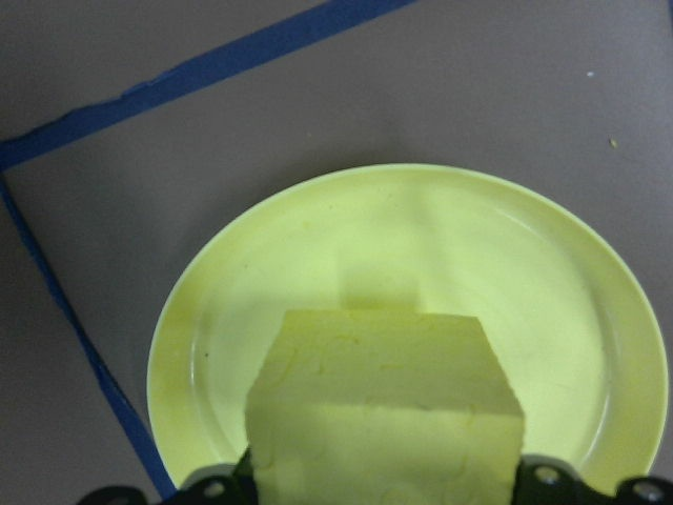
Comparing the yellow plate near (473,236) with the yellow block near (383,416), the nearer to the camera is the yellow block.
The distance separating point (219,479) and the yellow block near (383,416) is roughly 4.1 centimetres.
Between point (121,307) and point (630,155), the distance is 21.2 centimetres.
Of the two, point (630,155) and point (121,307), the farther is point (121,307).
Of point (219,479) and point (171,388), the one with the larger depth is point (171,388).
